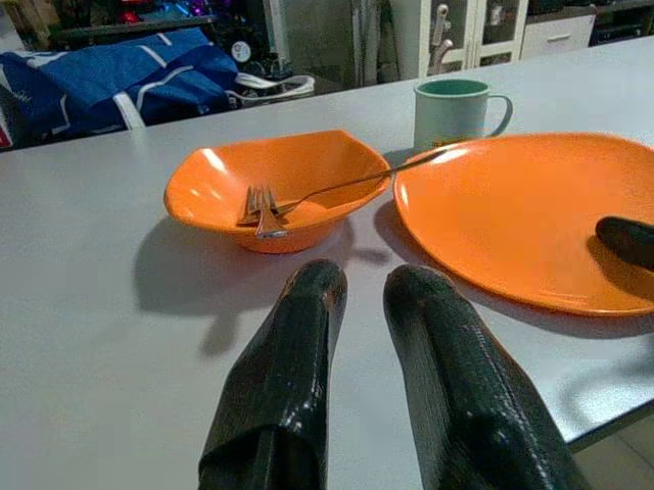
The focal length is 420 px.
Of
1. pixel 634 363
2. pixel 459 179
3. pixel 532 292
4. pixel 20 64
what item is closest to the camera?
pixel 634 363

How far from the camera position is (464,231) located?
343 mm

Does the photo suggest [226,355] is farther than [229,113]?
No

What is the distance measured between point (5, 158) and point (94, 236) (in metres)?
0.37

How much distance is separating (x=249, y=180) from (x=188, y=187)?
0.07 metres

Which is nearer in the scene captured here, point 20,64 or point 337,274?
point 337,274

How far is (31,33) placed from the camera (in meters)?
0.95

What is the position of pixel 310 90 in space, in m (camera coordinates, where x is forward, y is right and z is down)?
(0.860, -0.048, -0.323)

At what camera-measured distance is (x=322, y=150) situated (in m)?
0.42

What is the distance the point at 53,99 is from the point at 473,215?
2.287ft

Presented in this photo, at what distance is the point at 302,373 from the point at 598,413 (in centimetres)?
20.8

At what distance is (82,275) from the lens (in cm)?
34.2

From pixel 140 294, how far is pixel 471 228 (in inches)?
10.55

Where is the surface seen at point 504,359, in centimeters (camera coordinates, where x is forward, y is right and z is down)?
(6.7, 2.7, 1.8)

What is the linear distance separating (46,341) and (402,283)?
0.941 feet

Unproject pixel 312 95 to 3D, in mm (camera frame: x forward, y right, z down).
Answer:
(869, -44, -315)

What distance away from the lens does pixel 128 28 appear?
102.7cm

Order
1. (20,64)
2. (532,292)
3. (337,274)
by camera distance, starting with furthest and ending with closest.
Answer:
1. (20,64)
2. (532,292)
3. (337,274)

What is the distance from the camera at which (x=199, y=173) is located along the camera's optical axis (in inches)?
14.92

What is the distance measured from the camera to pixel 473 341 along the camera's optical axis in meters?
0.07

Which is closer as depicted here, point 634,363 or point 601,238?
point 634,363

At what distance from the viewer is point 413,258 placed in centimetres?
32.8

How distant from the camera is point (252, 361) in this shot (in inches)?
2.65
